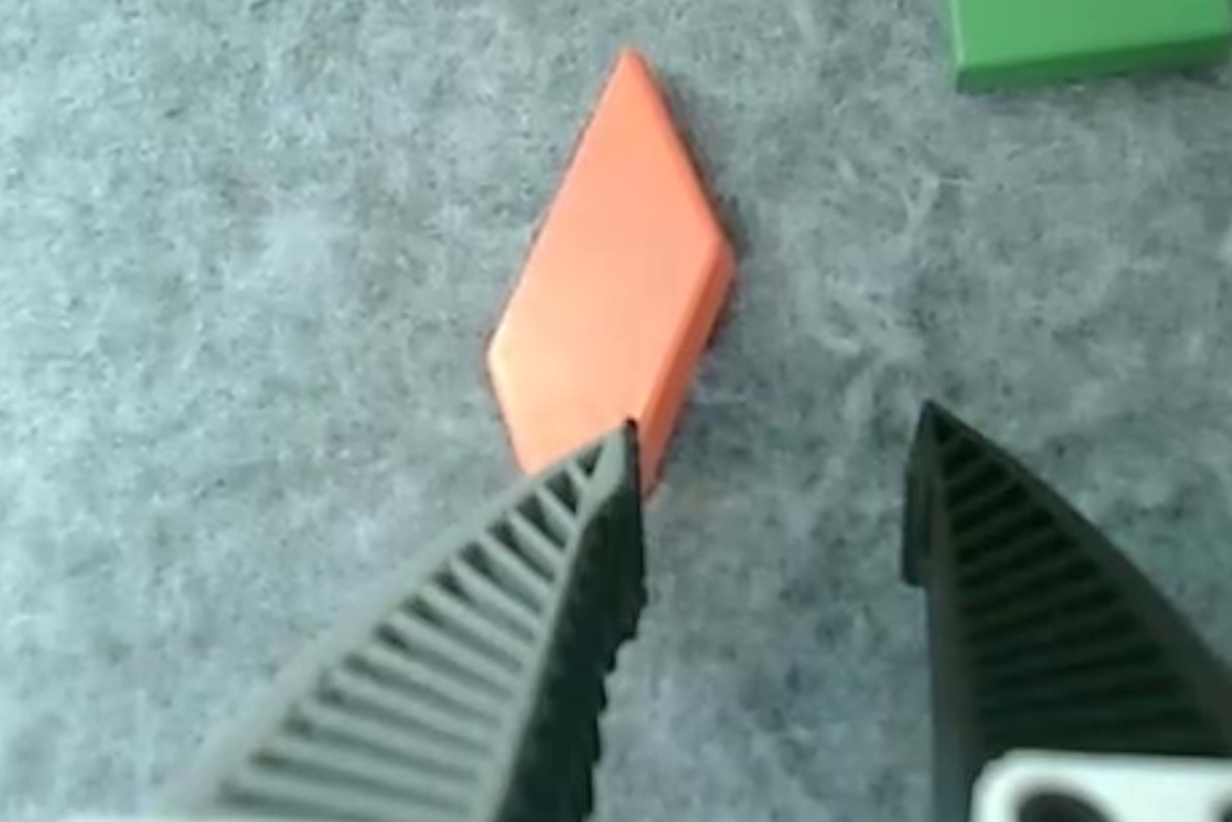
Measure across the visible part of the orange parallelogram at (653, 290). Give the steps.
True span: about 2.5 cm
Edge pixels: (534, 243), (719, 316)
Span in the image = sqrt((719 - 534)^2 + (316 - 243)^2) = 199 px
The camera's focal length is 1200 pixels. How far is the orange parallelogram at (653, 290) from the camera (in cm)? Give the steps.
Distance from the camera = focal length * true span / span in the image = 1200 * 2.5 / 199 = 15.1 cm
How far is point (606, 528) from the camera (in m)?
0.113
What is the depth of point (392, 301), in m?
0.157
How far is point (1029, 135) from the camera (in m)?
0.149
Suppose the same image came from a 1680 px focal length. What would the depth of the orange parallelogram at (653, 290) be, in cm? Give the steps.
Distance from the camera = focal length * true span / span in the image = 1680 * 2.5 / 199 = 21.1 cm
